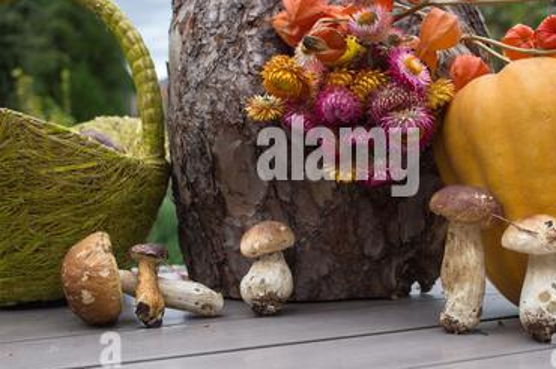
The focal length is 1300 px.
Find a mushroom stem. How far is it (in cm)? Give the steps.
Position in the image: (463, 278)
Edge pixels: (459, 333), (465, 225)
Apparent size = sqrt((465 - 459)**2 + (333 - 225)**2) = 108 px
Real size ~ 9.3 cm
Distance from the camera = focal length * real size / apparent size = 1300 * 9.3 / 108 = 111.9 cm
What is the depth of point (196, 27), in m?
1.286
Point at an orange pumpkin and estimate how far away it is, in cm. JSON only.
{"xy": [546, 159], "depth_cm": 110.8}
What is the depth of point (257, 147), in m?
1.231
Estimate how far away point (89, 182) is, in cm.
125.7
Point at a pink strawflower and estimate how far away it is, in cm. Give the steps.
Position in the image: (392, 101)
Edge pixels: (368, 110), (420, 95)
Apparent size = sqrt((420 - 368)**2 + (110 - 95)**2) = 54 px
Real size ~ 4.7 cm
Distance from the camera = focal length * real size / apparent size = 1300 * 4.7 / 54 = 113.1 cm
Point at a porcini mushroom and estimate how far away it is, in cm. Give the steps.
Position in the image: (107, 284)
Edge pixels: (62, 273), (223, 306)
Apparent size = sqrt((223 - 62)**2 + (306 - 273)**2) = 164 px
Real size ~ 14.6 cm
Distance from the camera = focal length * real size / apparent size = 1300 * 14.6 / 164 = 115.7 cm
